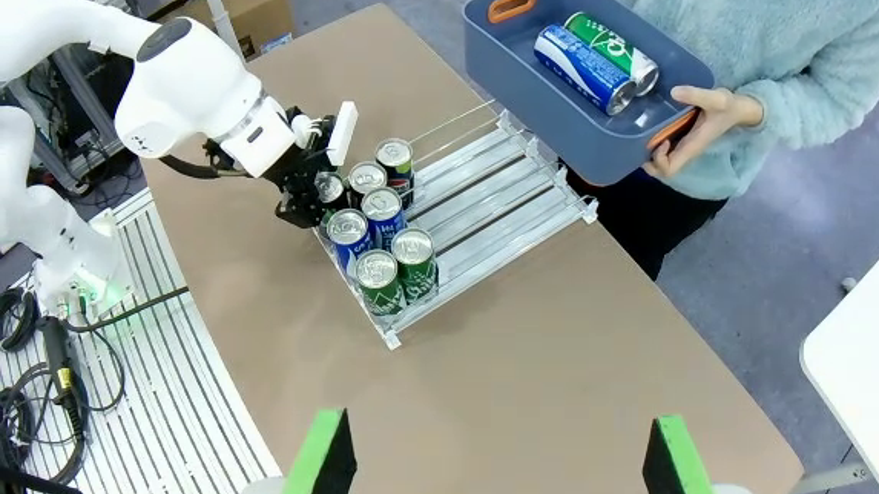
With x increasing rightward in the image, would sorting the list [the green beverage can @ (414,252), the blue can @ (563,52)] by descending x leave it unchanged?

no

To shrink the gap between the green beverage can @ (414,252) and the blue can @ (563,52), which way in the picture should the green beverage can @ (414,252) be slid, right or left?

right

